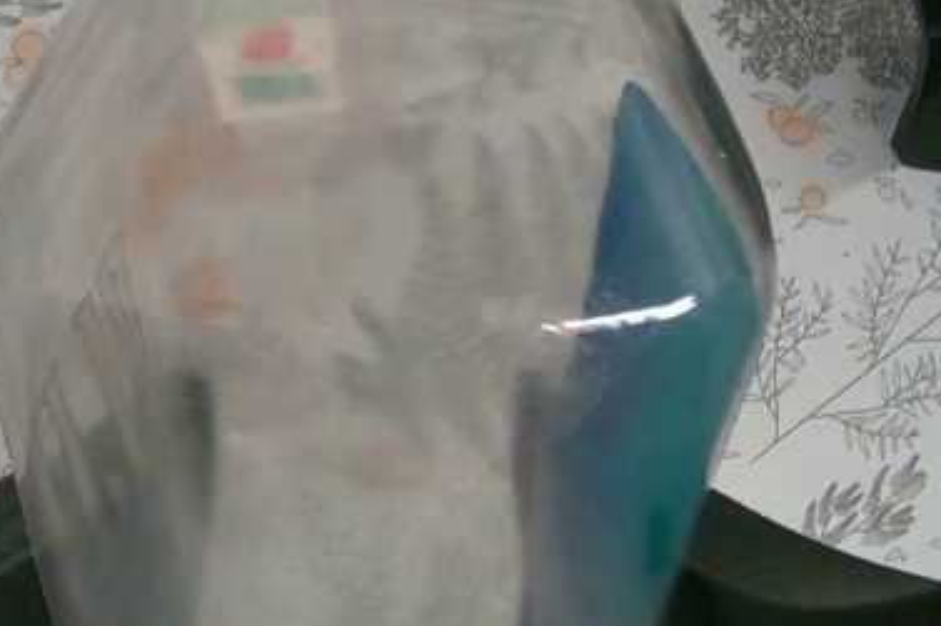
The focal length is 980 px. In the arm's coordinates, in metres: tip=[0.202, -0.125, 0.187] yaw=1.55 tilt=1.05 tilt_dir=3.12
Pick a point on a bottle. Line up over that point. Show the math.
Bottle: at (420, 430)
Going straight down, the gripper lands at: (360, 381)
Gap right in the image ≈ 0.003 m
Gap up in the image ≈ -0.008 m
Image right, in the arm's axes = (cos(yaw), sin(yaw)) = (cos(1.55), sin(1.55)) = (0.021, 1.000)
Image up, in the arm's axes = (-sin(yaw), cos(yaw)) = (-1.000, 0.021)
Move = gap right · image right + gap up · image up = 0.003 · (0.021, 1.000) + (-0.008) · (-1.000, 0.021) = (0.008, 0.003) m
New position = tip + move = (0.202, -0.125) + (0.008, 0.003) = (0.210, -0.122) m
Distance to move = √(0.008² + 0.003²) = 0.009 m
Lined up already (within 0.02 m)? 0.009 < 0.02, so yes
